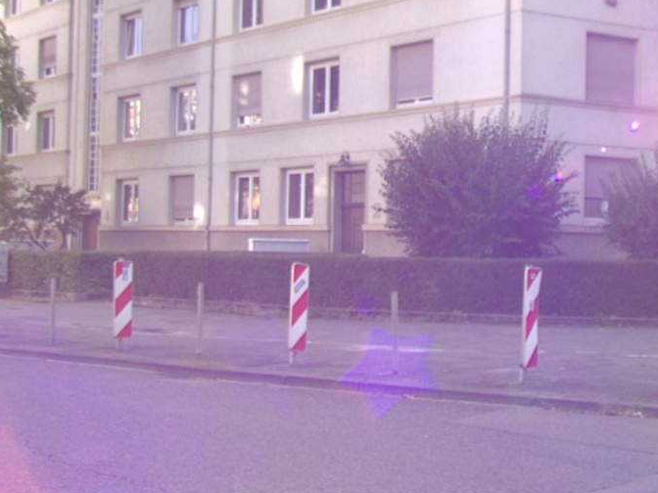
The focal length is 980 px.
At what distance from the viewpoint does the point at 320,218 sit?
28241 millimetres

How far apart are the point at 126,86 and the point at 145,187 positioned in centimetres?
388

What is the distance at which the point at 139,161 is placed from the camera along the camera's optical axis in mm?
36176

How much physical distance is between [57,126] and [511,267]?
28838 millimetres

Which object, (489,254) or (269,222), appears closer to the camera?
(489,254)

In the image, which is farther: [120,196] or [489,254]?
[120,196]

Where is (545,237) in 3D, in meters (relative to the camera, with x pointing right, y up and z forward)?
(4.26, 0.17, 18.81)

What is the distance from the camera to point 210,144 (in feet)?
107

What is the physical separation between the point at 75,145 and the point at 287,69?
45.5ft

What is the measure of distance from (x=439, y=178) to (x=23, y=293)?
1197cm

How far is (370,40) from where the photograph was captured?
2673 cm

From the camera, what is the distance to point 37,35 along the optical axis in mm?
42875

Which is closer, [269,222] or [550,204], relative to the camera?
[550,204]

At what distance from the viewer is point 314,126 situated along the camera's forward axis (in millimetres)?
28412

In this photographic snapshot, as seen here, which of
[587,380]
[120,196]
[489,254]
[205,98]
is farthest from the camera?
[120,196]

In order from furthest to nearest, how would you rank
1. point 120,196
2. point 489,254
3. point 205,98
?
point 120,196 > point 205,98 > point 489,254

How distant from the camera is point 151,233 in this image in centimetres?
3532

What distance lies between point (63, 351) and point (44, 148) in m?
30.2

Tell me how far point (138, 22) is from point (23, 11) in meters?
9.66

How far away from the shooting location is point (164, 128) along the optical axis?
35.0 meters

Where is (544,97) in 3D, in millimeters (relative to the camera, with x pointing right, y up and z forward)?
(5187, 3485, 22873)

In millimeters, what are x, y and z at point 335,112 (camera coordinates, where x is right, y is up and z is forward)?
(253, 4112, 30798)

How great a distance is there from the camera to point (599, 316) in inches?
634
